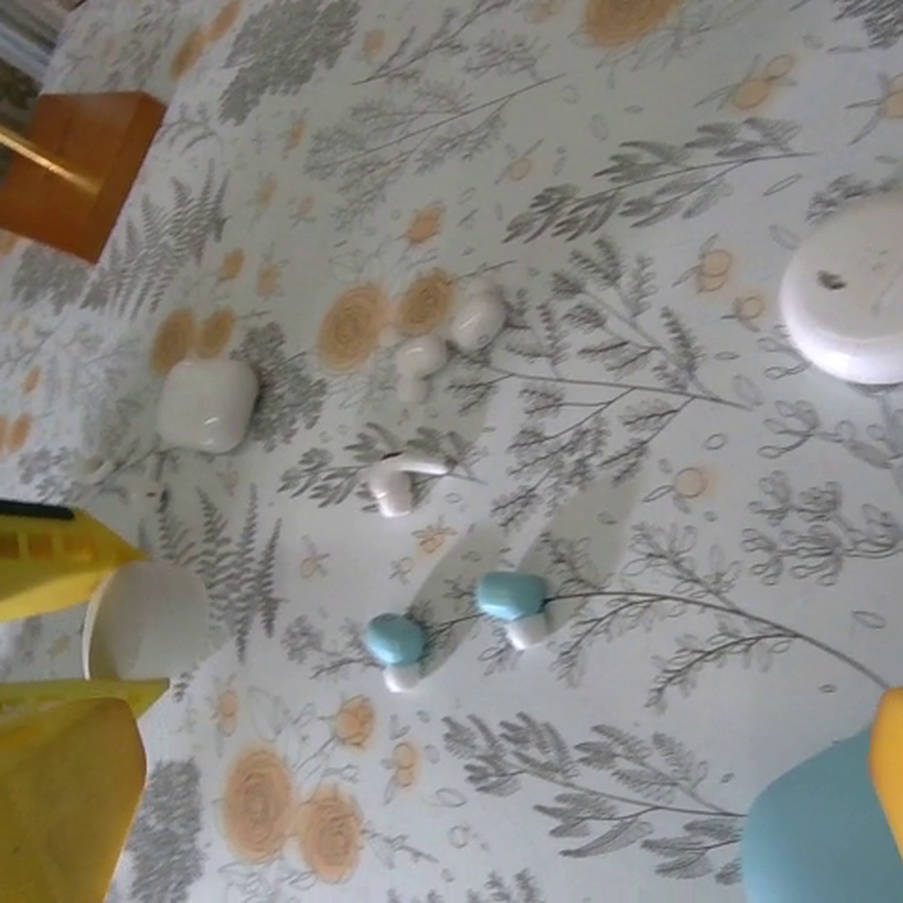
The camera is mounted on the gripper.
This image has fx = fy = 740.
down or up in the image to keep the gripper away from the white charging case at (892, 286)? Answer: Down.
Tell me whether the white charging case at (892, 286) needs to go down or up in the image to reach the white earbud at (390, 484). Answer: Down.
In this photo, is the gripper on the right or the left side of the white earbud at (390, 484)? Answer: Right.
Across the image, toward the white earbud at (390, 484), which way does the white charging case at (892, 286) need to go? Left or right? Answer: Left.
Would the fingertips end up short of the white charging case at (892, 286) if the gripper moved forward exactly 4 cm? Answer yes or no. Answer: Yes.
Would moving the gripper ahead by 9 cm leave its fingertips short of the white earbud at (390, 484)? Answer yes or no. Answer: Yes.
